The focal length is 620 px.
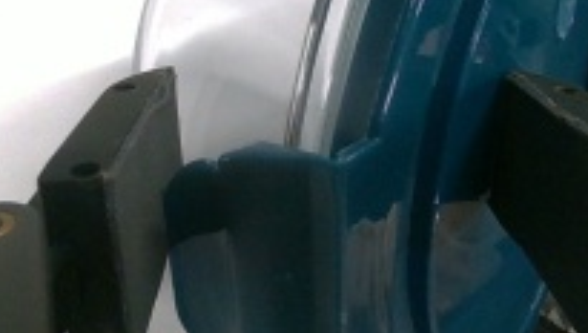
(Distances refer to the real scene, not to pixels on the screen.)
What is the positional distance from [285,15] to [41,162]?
0.271ft

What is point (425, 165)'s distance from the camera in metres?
0.096

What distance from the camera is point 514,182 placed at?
0.104 meters

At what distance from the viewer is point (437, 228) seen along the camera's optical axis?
0.103 metres

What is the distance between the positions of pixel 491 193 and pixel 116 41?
0.376ft

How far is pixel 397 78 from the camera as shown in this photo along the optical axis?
0.282 feet

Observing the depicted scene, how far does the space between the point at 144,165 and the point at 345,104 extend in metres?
0.030

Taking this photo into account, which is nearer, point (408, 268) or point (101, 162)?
point (101, 162)

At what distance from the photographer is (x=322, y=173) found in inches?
3.13

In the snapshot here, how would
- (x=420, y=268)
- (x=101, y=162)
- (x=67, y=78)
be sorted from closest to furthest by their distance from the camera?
(x=101, y=162) → (x=420, y=268) → (x=67, y=78)

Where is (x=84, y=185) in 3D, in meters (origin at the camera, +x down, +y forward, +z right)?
(0.002, 0.075, -0.025)

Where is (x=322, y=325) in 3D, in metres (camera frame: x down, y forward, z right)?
(0.022, 0.089, 0.004)

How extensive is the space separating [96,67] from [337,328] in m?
0.114

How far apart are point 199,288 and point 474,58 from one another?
2.37 inches

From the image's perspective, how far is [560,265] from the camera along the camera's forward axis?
0.091m

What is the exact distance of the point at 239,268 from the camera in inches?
3.60

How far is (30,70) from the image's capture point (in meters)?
0.158

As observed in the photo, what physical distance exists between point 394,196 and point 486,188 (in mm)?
33

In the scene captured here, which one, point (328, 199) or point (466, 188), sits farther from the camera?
point (466, 188)

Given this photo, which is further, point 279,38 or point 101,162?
point 279,38

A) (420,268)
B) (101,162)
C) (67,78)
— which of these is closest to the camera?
(101,162)

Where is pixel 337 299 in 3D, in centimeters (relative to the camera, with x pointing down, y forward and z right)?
(1.8, 8.7, 0.6)

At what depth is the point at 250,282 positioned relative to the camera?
91mm
